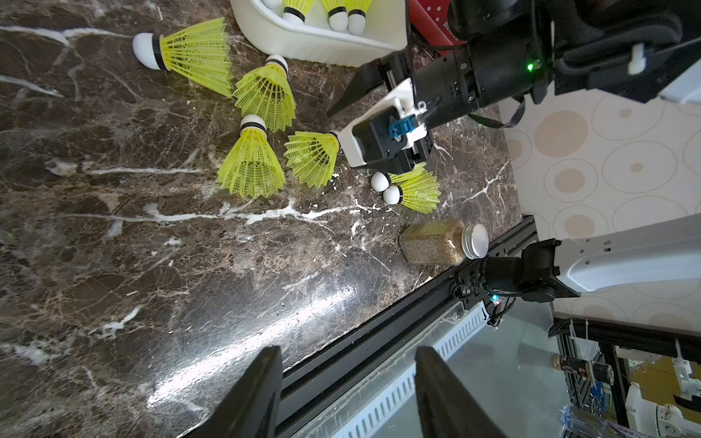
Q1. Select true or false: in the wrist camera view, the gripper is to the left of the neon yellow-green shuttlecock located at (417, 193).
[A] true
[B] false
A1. [A]

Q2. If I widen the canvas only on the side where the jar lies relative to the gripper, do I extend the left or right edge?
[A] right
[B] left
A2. [A]

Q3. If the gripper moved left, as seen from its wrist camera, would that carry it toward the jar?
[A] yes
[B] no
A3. [B]

